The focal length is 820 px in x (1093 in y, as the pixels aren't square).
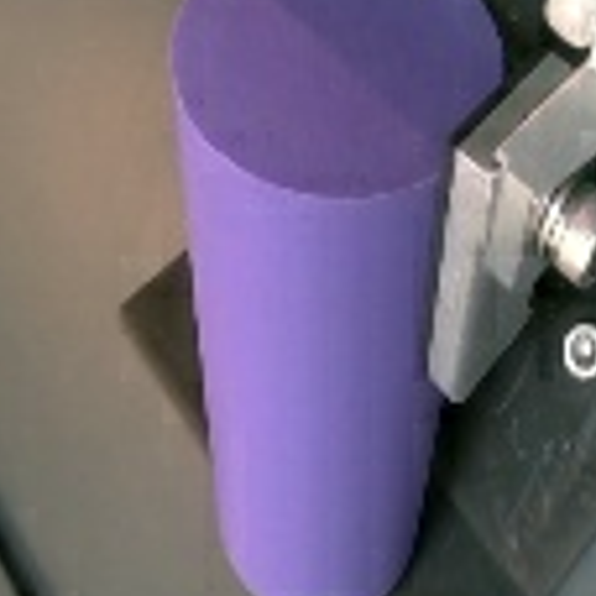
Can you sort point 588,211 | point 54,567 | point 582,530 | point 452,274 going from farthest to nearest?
point 54,567, point 582,530, point 452,274, point 588,211

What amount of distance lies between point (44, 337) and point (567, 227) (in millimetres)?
236

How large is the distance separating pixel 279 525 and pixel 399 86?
70mm

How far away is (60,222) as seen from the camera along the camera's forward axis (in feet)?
0.96

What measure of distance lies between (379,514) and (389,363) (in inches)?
1.36

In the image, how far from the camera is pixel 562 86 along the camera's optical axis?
4.11 inches

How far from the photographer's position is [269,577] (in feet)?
0.56

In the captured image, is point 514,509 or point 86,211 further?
point 86,211

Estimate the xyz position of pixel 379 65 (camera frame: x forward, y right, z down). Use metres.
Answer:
(0.125, 0.012, -0.026)

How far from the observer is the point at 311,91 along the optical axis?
12.2 cm

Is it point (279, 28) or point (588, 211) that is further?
point (279, 28)

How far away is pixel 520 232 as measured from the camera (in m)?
0.11

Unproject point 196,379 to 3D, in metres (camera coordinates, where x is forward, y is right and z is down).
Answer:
(0.216, -0.027, 0.016)

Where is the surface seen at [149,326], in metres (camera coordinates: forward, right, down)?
(0.223, -0.040, 0.006)

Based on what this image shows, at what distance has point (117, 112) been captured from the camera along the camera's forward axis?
0.28 metres

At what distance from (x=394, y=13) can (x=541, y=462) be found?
0.10 meters

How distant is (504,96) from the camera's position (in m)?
0.12

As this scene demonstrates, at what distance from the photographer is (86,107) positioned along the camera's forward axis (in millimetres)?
283

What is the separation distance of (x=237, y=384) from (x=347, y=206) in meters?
0.04

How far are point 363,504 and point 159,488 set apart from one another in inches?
5.26

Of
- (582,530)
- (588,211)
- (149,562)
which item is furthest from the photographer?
(149,562)

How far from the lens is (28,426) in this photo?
30.9cm

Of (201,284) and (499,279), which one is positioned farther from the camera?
(201,284)
